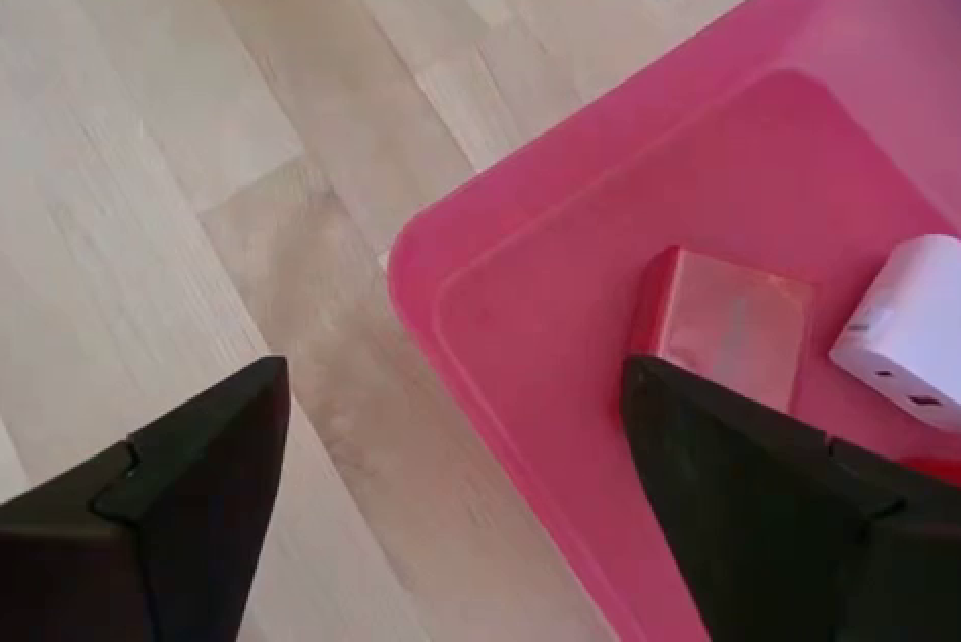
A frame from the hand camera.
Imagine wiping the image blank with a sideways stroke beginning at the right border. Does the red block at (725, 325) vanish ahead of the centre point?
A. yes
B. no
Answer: A
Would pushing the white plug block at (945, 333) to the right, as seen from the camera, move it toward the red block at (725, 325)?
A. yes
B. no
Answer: B
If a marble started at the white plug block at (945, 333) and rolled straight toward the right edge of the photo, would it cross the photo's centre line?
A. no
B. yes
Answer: A
